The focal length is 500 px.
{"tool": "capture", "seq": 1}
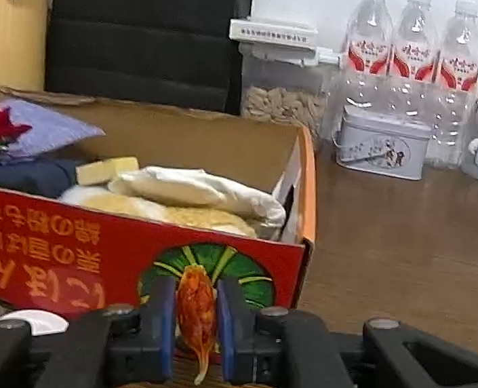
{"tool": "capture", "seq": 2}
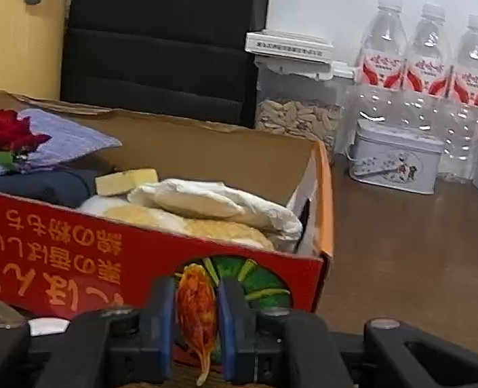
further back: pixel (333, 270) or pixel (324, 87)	Pixel (324, 87).
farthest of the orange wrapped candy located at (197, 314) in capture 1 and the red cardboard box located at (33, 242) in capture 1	The red cardboard box.
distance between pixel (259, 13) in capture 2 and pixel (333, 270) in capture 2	14.7 inches.
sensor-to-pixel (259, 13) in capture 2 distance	23.6 inches.
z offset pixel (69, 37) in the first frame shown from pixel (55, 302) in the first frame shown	15.2 inches.
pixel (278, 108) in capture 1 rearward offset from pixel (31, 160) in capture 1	10.7 inches.
